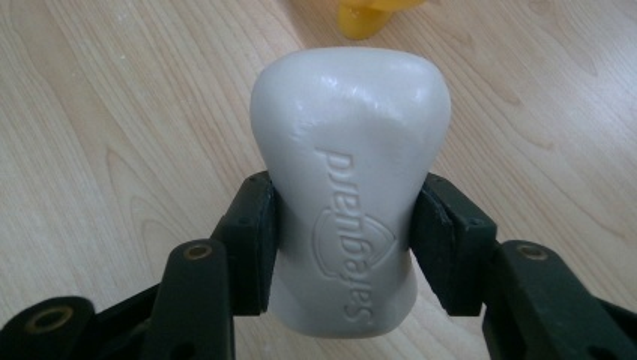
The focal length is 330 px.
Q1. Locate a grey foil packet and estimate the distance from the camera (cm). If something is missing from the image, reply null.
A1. null

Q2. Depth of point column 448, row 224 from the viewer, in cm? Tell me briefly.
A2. Somewhere near 7.4cm.

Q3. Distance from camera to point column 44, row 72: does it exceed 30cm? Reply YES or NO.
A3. NO

